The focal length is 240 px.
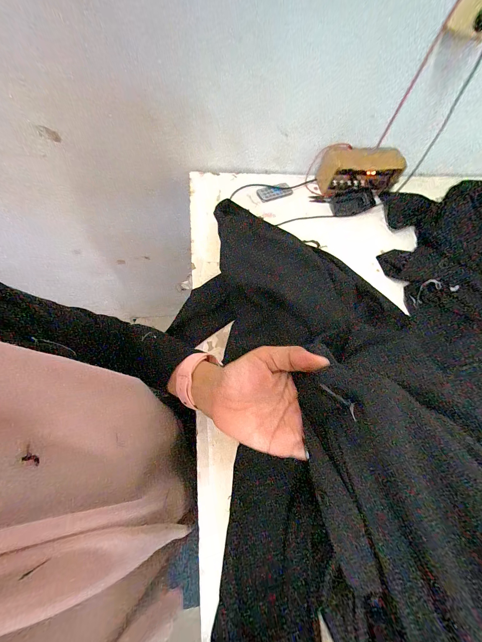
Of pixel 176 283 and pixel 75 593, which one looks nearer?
pixel 75 593

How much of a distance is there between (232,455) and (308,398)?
0.470ft

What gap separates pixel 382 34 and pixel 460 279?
0.422 meters

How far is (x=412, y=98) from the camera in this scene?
0.476m

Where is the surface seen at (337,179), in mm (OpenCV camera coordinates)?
(218, -320, 548)

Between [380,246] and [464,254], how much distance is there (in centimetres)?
14.0

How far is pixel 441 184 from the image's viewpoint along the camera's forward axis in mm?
662

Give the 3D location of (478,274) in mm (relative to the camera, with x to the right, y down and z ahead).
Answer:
(419, -82, 428)

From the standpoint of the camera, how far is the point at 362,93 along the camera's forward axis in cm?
46.4

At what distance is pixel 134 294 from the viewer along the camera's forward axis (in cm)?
46.7

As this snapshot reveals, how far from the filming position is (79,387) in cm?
17.5

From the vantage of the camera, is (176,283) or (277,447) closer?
(277,447)

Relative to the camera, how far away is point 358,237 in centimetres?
53.0

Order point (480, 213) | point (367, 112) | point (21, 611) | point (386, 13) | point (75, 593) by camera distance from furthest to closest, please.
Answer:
point (367, 112), point (480, 213), point (386, 13), point (75, 593), point (21, 611)

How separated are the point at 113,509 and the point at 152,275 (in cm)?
36.5

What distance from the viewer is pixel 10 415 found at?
0.136m

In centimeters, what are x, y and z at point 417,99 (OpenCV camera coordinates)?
(34.8, -43.6, 47.7)

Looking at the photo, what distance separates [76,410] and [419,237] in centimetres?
67.0

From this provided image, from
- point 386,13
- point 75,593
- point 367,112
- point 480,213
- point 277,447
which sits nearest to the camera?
point 75,593

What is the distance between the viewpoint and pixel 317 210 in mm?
551

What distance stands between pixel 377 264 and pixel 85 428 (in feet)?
1.817

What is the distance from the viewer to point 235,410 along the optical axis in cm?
21.5

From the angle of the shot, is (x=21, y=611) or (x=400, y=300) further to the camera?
(x=400, y=300)
